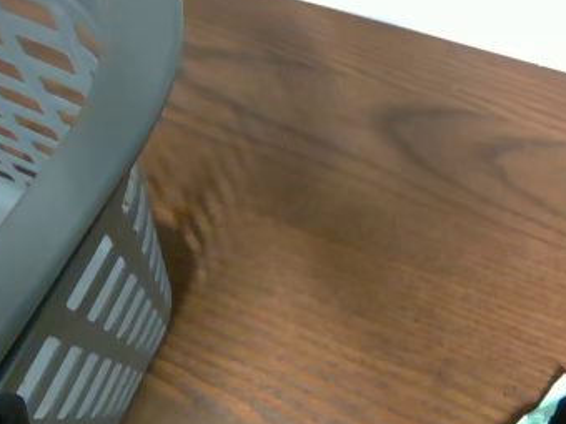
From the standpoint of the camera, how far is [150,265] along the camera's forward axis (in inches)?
10.98

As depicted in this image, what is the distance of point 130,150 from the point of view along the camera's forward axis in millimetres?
141

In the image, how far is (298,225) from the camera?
41.4 centimetres

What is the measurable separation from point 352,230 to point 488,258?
10.5 centimetres

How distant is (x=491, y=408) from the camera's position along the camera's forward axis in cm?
36.3

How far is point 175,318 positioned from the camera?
385mm

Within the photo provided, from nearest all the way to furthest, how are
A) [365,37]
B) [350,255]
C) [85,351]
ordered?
[85,351]
[350,255]
[365,37]

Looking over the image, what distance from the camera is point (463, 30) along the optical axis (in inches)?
18.73

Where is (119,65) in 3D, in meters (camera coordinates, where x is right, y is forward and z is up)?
(-0.045, 0.148, 0.040)

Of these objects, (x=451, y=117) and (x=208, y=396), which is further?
(x=451, y=117)

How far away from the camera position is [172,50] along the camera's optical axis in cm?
14.9

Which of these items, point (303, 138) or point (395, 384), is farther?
point (303, 138)

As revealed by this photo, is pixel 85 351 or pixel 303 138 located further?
pixel 303 138

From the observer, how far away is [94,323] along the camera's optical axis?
0.712 ft

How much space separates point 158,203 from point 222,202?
0.049 metres

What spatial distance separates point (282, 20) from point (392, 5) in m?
0.097

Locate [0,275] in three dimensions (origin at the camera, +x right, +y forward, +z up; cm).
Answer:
(-6.8, 12.9, -1.5)

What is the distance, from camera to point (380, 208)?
1.380 ft

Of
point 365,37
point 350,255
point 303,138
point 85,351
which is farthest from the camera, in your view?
point 365,37

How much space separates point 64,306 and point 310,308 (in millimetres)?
233

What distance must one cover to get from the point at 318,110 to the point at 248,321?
7.31 inches

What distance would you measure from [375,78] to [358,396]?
0.863 ft

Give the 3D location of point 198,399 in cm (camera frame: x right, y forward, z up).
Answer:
(-5.7, 36.3, -12.8)
